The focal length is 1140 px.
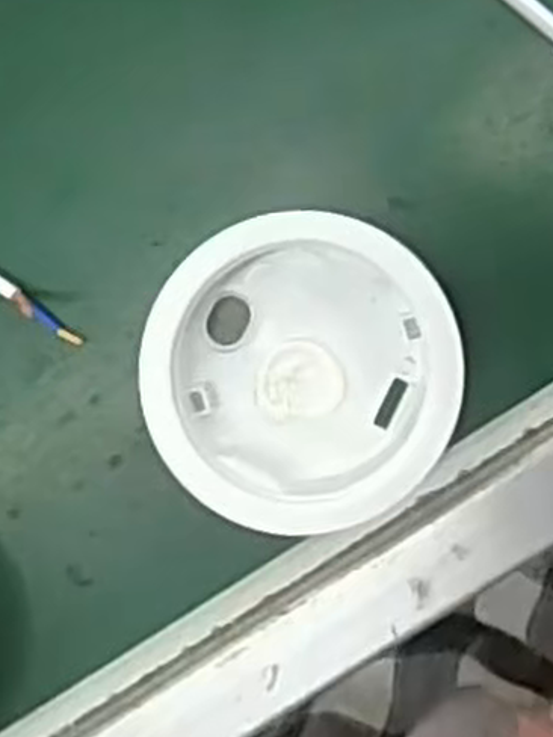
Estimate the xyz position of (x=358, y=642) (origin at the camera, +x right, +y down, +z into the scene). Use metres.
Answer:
(0.020, 0.065, 0.285)

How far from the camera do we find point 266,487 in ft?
0.90

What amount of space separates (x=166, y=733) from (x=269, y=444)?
7.3 cm

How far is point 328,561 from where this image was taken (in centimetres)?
29.5

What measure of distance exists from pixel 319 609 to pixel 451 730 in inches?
1.60

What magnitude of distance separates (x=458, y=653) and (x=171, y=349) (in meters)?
0.21

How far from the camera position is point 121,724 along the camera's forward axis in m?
0.30

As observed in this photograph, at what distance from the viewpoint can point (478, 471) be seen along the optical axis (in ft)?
0.94

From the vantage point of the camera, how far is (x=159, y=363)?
10.60 inches

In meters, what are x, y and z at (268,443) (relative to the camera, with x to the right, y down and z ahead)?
(-0.002, 0.018, 0.287)

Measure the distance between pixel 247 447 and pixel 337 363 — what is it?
0.03 m

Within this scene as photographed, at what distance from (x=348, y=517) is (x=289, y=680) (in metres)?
0.04

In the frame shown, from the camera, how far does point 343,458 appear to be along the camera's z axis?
0.941 ft

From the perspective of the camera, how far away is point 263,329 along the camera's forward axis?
284mm

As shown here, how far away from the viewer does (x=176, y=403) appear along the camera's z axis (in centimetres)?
27.4

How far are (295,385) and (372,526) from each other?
4.1cm

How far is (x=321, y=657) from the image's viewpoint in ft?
0.94

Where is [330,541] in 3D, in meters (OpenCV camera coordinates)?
(0.014, 0.043, 0.296)
